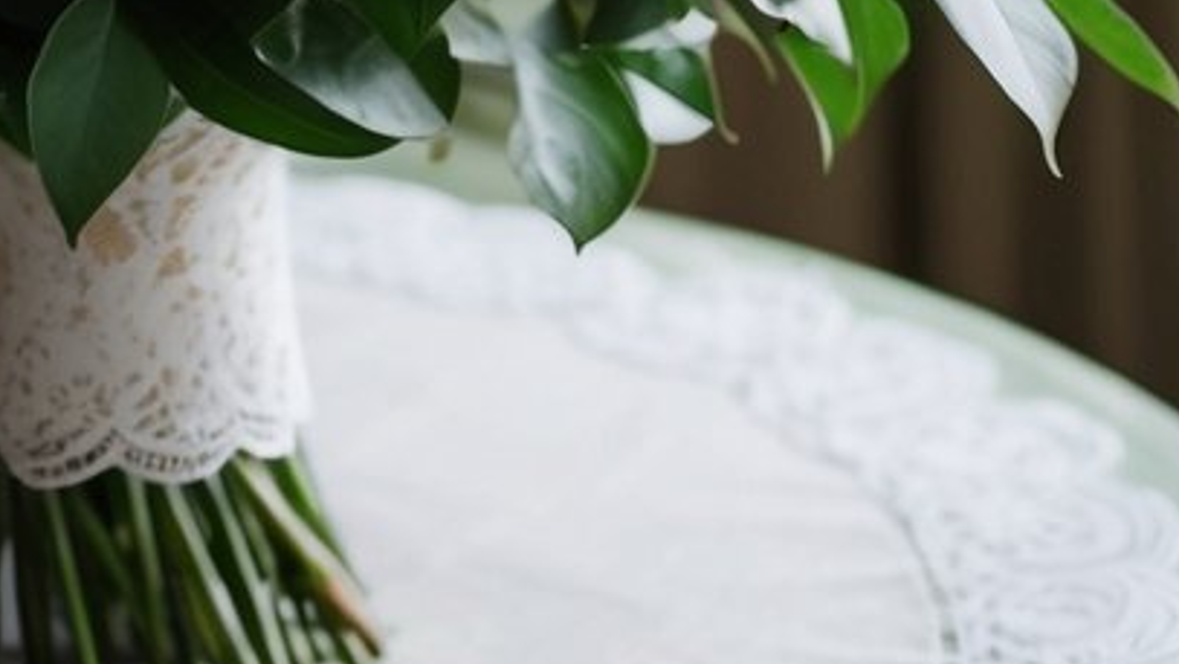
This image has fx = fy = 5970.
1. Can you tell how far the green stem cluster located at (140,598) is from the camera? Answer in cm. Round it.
128
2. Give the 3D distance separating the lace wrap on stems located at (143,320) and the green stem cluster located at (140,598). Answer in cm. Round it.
6
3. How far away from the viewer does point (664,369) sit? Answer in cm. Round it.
146
